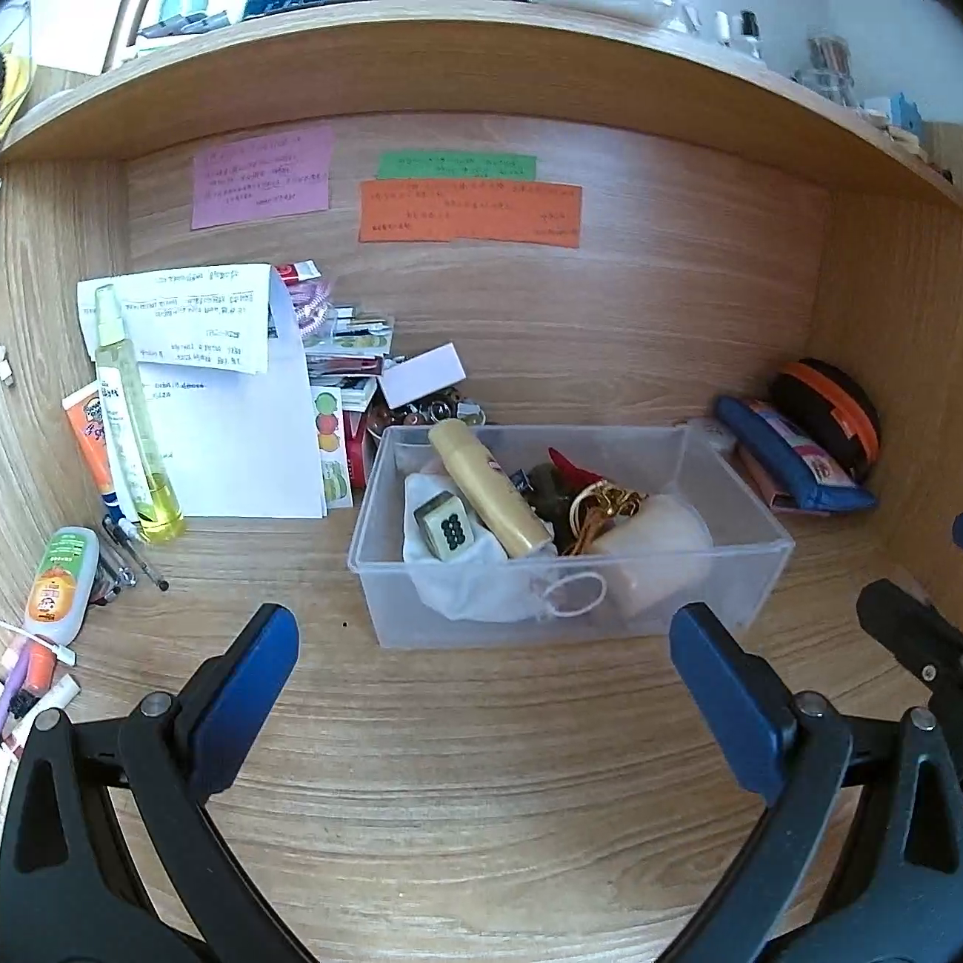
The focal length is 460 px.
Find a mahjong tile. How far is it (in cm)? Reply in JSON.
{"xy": [447, 524], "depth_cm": 25.2}
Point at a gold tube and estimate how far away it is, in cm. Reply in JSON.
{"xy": [489, 488], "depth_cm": 27.5}
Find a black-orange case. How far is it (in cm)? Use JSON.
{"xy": [830, 412], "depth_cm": 35.7}
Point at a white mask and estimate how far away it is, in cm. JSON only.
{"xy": [455, 592], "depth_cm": 22.9}
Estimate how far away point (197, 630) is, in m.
0.249
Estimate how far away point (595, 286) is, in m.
0.415
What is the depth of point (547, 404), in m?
0.475
